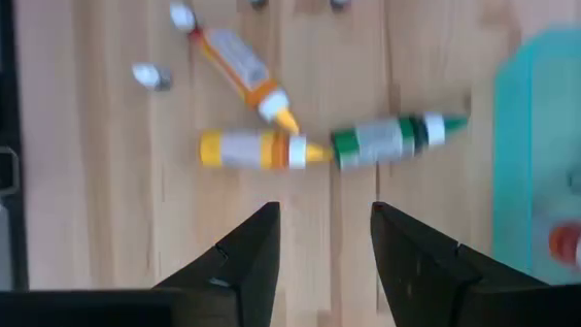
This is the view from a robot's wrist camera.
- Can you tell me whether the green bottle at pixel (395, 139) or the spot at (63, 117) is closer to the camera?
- The green bottle at pixel (395, 139).
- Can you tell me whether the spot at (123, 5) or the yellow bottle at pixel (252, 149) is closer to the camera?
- The yellow bottle at pixel (252, 149).
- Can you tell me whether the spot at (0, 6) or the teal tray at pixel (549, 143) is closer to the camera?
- The teal tray at pixel (549, 143).
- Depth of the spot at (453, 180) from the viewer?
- Roughly 30.6 cm.
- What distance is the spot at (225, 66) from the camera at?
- Roughly 29.5 cm.
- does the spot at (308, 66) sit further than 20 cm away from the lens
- Yep.
